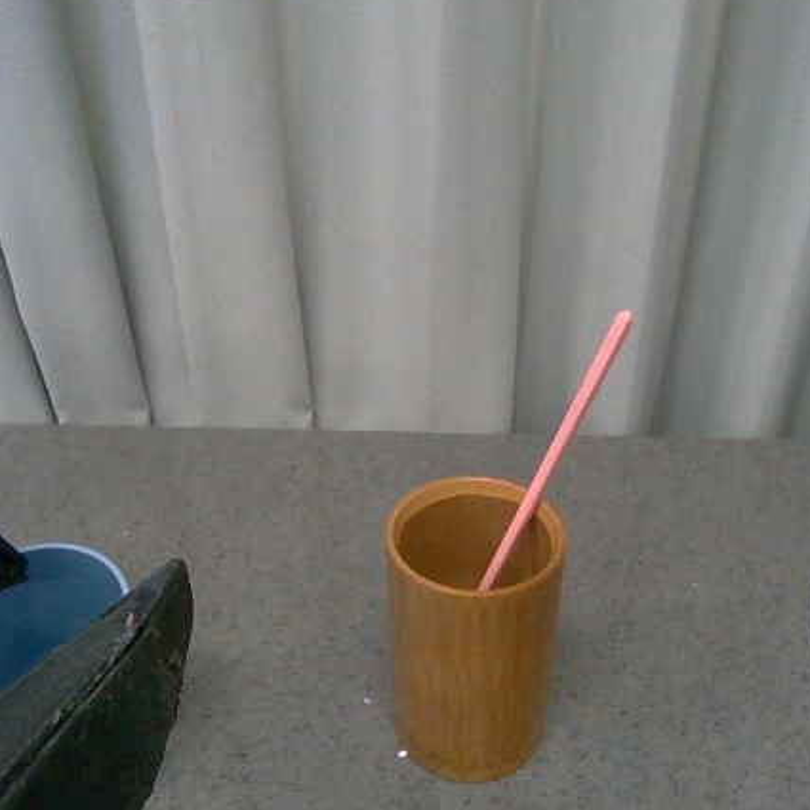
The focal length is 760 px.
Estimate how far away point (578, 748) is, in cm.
39.0
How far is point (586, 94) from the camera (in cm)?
53.7
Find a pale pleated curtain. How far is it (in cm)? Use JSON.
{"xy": [389, 172], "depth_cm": 54.7}
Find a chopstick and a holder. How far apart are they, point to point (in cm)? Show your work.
Chopstick: at (563, 443), depth ≈ 34.8 cm
Holder: at (477, 639), depth ≈ 31.9 cm
Gap across the image ≈ 9.1 cm
Depth gap = 34.8 − 31.9 = 2.9 cm
Distance = √(gap across the image² + depth gap²) = √(9.1² + 2.9²) = 9.6 cm
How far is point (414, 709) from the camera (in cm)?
36.3
